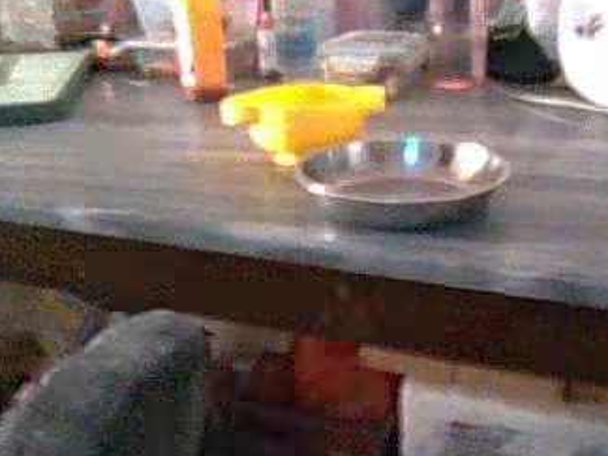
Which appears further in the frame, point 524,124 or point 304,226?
point 524,124

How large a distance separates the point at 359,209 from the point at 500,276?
10.7cm

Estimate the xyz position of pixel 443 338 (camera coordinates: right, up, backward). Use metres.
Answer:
(0.096, -0.075, -0.503)

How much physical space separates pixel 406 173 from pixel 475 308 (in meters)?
0.16

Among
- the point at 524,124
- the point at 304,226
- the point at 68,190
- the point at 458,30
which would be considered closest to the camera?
the point at 304,226

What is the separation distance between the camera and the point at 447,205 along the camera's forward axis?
1.620 feet

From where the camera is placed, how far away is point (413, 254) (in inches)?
18.88

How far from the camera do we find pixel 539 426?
951 millimetres

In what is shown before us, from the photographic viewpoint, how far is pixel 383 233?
50.8cm

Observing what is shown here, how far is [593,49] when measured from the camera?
2.581 feet

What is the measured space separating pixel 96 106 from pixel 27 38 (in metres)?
0.45

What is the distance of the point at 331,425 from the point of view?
1.15 meters

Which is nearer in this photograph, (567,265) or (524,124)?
(567,265)

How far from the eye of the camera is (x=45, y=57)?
42.50 inches

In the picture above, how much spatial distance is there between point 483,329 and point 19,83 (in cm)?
66.7

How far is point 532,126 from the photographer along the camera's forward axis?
2.510 ft

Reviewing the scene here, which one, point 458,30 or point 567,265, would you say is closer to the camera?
point 567,265

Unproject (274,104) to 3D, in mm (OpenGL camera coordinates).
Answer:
(-24, 107, -679)

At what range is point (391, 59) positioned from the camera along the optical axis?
0.85 metres

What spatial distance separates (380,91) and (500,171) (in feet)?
0.56

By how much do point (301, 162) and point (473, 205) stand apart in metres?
0.13

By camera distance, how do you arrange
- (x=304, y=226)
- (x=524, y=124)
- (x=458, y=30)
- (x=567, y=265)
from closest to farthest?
(x=567, y=265) < (x=304, y=226) < (x=524, y=124) < (x=458, y=30)

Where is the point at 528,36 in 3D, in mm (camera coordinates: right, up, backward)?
(286, 243, -957)
